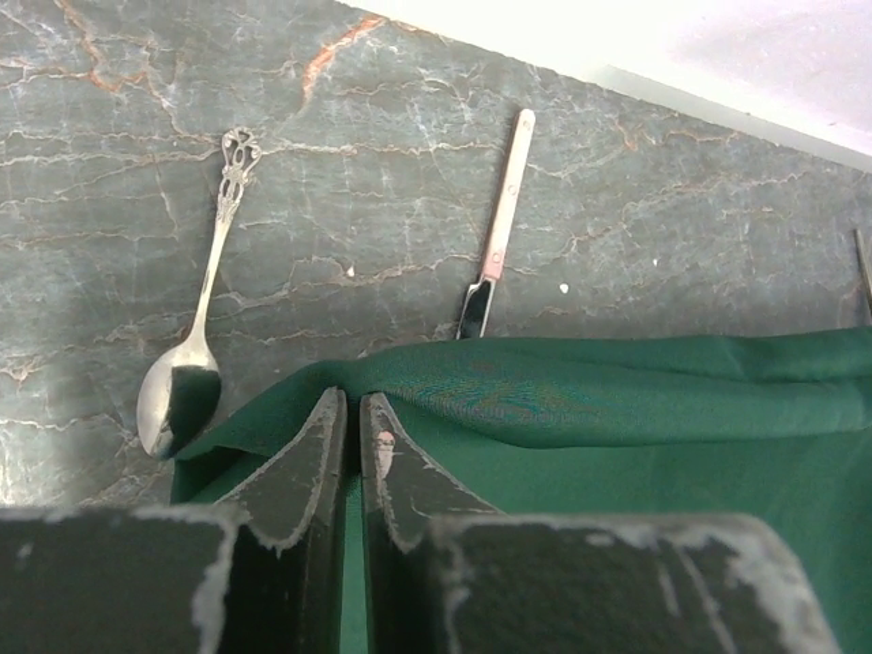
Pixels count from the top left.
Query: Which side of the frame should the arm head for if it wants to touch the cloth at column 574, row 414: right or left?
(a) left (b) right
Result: (b)
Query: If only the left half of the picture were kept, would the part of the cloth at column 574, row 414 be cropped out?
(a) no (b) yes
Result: (b)
